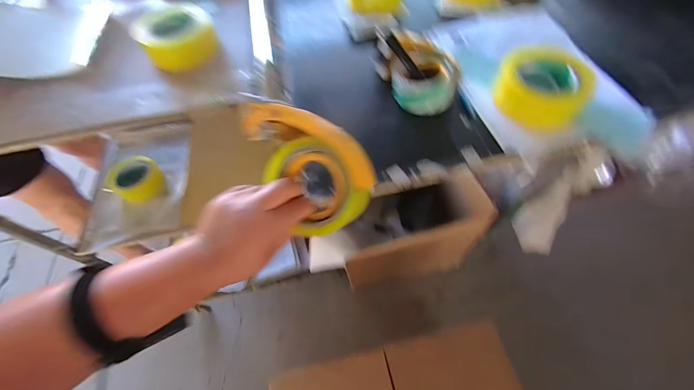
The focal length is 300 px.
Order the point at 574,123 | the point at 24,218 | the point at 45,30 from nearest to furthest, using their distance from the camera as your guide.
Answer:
the point at 574,123
the point at 45,30
the point at 24,218

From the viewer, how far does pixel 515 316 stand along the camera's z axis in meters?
1.094

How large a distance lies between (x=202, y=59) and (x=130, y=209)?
39.6 cm

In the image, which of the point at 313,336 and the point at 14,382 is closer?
the point at 14,382

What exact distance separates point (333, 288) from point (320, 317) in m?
0.113

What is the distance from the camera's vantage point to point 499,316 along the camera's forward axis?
1.115 m

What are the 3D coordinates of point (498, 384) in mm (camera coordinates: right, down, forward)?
(344, 431, 679)

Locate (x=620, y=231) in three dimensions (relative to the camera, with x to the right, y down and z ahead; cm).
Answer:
(89.0, 11.8, 97.5)

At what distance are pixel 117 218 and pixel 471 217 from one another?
87.1cm

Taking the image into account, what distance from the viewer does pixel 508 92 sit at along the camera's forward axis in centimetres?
45.7

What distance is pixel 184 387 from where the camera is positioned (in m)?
1.014

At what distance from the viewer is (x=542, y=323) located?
3.308 ft

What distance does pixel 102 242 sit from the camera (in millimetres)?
654

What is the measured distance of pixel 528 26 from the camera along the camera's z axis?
0.561 meters

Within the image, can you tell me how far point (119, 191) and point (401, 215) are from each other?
34.71 inches

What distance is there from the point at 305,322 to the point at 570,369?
85.3 cm

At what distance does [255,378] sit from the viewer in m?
1.051

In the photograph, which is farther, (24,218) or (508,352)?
(508,352)

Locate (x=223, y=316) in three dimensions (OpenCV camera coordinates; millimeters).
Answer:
(-457, 450, 1109)

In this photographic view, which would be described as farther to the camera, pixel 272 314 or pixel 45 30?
pixel 272 314

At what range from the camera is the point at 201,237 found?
0.952 ft

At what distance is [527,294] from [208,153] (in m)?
1.136

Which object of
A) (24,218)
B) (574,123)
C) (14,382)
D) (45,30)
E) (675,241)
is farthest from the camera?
(675,241)
